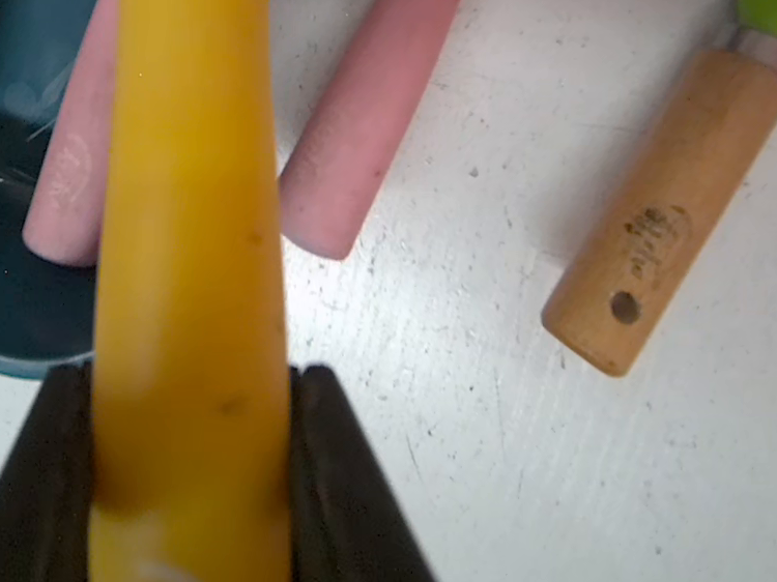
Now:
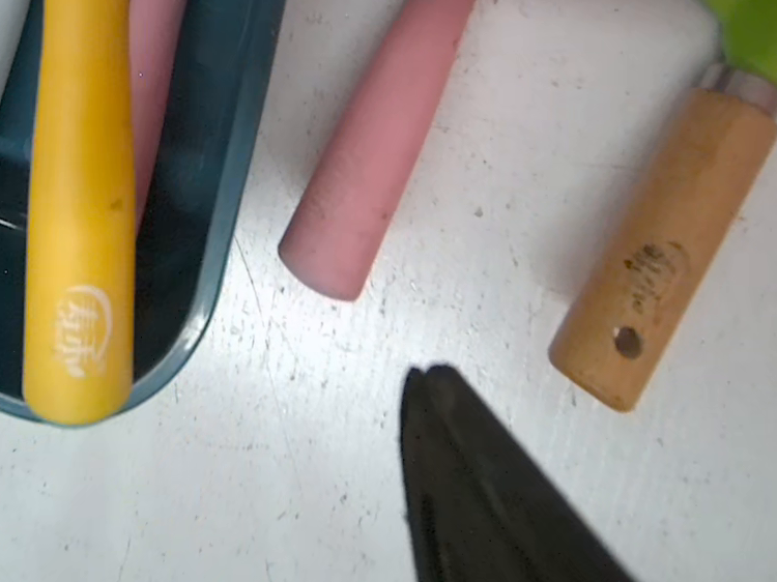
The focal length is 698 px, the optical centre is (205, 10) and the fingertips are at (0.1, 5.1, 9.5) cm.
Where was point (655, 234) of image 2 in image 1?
[658, 198]
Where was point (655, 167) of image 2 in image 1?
[660, 129]
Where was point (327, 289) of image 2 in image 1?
[316, 247]
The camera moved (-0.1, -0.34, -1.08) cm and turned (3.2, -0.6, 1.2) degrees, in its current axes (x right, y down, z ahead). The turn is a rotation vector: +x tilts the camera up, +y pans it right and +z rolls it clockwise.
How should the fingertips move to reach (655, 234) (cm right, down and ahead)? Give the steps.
In image 1: (658, 198)
Lens distortion: small
Without the rotation = (658, 198) rotated by (-3.2, 0.6, -1.2) degrees = (680, 232)
Shift in x = 680 − 655 = 25 px
Pixels from centre = 680 − 205 = 475 px
Depth = (focal length × move right − pixels from centre × move ahead) / shift = (698 × (-0.1) − 475 × (-1.08)) / 25 = (-69.8 − (-513)) / 25 = 443.2 / 25 = 17.7 cm
Right of the camera ≈ 11.5 cm
Down from the camera ≈ 5.3 cm
From the fingertips = (right, down, depth) − fingertips = (11.5, 5.3, 17.7) − (0.1, 5.1, 9.5) = (11.4, 0.2, 8.2) cm
Between the fingers? no
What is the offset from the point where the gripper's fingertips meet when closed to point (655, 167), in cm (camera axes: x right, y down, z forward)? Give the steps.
In image 1: (660, 129)
Lens distortion: small
Without the rotation = (660, 129) rotated by (-3.2, 0.6, -1.2) degrees = (678, 161)
Shift in x = 678 − 655 = 23 px
Pixels from centre = 678 − 205 = 473 px
Depth = (focal length × move right − pixels from centre × move ahead) / shift = (698 × (-0.1) − 473 × (-1.08)) / 23 = (-69.8 − (-510.84)) / 23 = 441.04 / 23 = 19.2 cm
Right of the camera ≈ 12.4 cm
Down from the camera ≈ 4.0 cm
From the fingertips = (right, down, depth) − fingertips = (12.4, 4.0, 19.2) − (0.1, 5.1, 9.5) = (12.3, -1.1, 9.7) cm
Between the fingers? no
